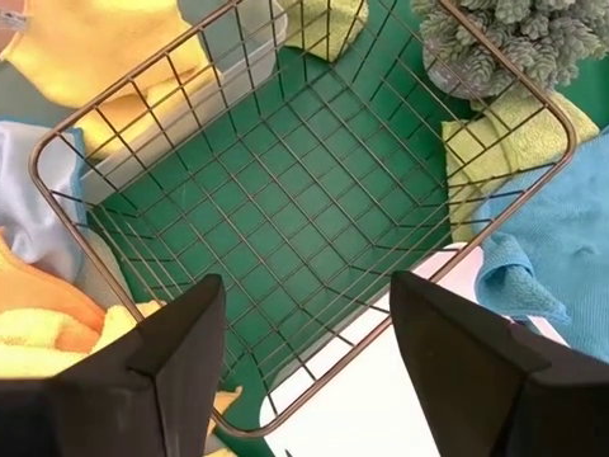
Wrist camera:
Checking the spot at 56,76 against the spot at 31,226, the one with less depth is the spot at 31,226.
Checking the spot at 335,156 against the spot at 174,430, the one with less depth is the spot at 174,430.
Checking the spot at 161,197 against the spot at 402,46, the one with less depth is the spot at 161,197.
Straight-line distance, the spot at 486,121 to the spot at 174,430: 0.381 m.
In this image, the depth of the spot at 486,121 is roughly 0.375 m.
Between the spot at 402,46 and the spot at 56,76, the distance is 0.321 m.
